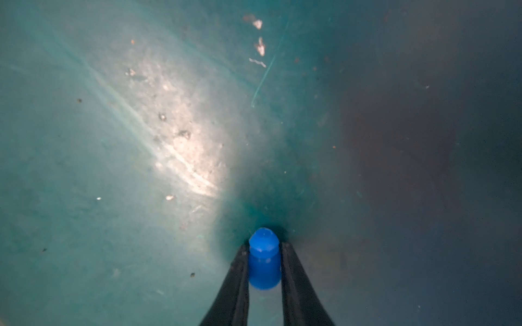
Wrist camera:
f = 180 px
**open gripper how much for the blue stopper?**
15 mm

